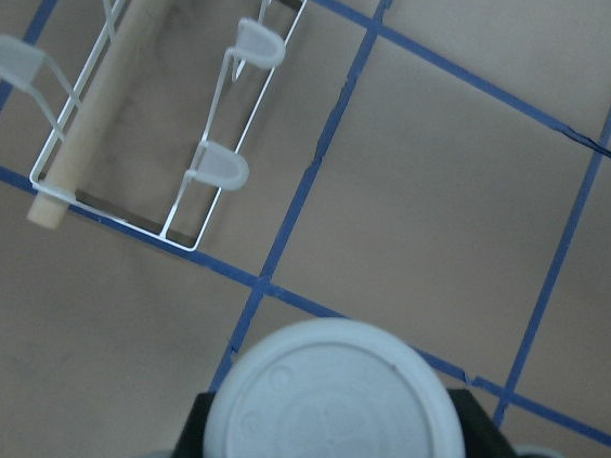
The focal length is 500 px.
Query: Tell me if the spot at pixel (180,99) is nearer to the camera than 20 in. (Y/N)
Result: Y.
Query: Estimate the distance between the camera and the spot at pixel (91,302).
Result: Approximately 15.1 in.
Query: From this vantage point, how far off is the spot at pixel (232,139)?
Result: Approximately 16.1 in.
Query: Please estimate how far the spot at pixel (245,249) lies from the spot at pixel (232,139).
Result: Approximately 3.6 in.
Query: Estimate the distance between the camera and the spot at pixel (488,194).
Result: Approximately 18.0 in.
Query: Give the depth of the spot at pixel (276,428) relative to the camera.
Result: Approximately 4.9 in.
